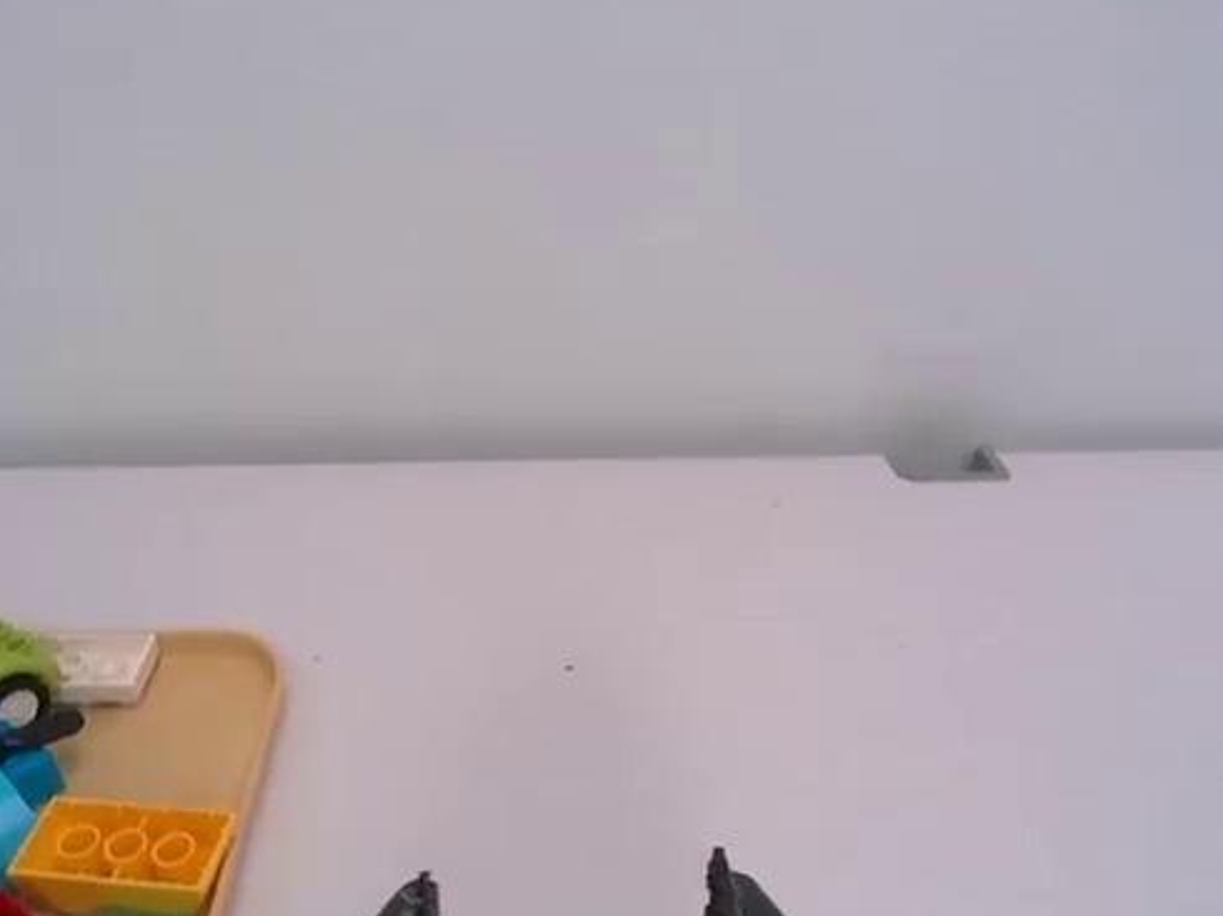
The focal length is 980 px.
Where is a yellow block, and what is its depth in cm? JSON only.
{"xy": [91, 854], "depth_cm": 30.9}
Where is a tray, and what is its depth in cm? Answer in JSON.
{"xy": [191, 744], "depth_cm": 37.9}
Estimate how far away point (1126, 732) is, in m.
0.393
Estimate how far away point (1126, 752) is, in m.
0.384
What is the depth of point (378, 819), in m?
0.354
